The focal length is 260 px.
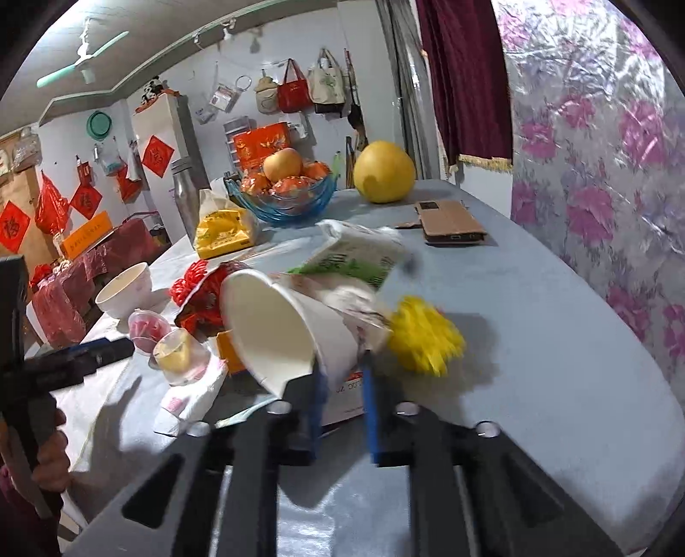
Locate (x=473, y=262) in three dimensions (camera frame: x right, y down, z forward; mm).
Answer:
(154, -36, 288)

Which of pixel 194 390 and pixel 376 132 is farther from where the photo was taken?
pixel 376 132

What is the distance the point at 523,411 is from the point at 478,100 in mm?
763

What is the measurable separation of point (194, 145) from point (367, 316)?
268.9 cm

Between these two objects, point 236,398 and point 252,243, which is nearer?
point 236,398

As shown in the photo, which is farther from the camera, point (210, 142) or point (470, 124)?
point (210, 142)

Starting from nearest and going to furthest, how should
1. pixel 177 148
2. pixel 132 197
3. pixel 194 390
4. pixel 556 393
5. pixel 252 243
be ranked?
1. pixel 556 393
2. pixel 194 390
3. pixel 252 243
4. pixel 177 148
5. pixel 132 197

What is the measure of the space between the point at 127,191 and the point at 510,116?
3148 millimetres

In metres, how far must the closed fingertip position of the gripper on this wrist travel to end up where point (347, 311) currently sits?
0.027

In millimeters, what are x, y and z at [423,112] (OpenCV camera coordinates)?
(476, -1070, 1263)

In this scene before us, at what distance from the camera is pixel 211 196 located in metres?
0.455

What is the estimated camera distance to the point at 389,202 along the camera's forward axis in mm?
529

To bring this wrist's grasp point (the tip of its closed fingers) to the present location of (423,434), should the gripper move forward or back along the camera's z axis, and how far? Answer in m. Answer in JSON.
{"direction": "back", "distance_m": 0.063}

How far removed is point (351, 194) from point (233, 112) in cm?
212.9

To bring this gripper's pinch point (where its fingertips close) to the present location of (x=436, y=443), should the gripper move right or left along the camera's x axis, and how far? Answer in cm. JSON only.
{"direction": "right", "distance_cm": 2.5}

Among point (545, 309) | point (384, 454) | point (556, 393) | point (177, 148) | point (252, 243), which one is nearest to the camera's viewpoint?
point (384, 454)

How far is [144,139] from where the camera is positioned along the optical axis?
163.2 centimetres

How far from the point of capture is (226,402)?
0.188m

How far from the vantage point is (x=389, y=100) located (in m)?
1.655

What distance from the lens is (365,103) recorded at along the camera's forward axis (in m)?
1.695

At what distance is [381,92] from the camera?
1.611m

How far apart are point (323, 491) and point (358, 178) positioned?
526 millimetres

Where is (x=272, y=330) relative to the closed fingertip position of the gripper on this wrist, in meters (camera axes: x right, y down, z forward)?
(-0.045, -0.013, 0.026)

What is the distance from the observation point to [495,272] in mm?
261

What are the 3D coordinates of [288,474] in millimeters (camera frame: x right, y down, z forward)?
(-34, 113, 133)

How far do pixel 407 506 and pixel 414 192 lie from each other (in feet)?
1.931

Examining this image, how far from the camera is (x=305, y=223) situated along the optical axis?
1.683 ft
